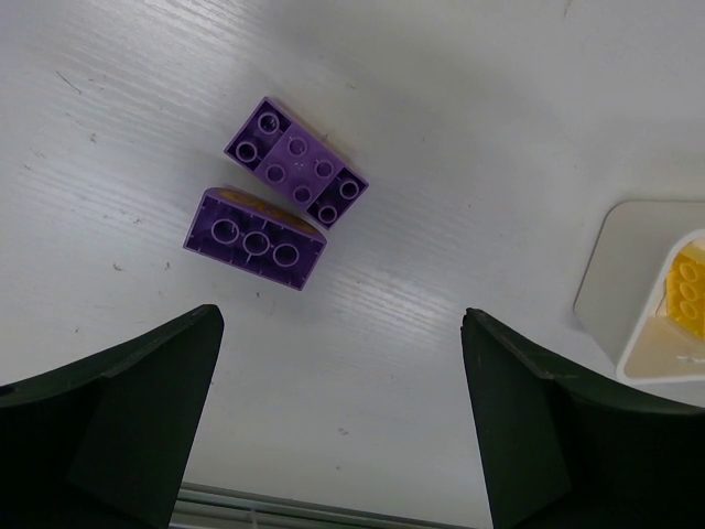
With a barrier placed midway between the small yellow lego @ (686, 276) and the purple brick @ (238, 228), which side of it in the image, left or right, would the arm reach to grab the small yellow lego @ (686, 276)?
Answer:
right
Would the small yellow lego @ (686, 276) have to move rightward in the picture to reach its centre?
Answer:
no
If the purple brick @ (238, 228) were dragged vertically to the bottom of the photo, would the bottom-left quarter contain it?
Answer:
yes
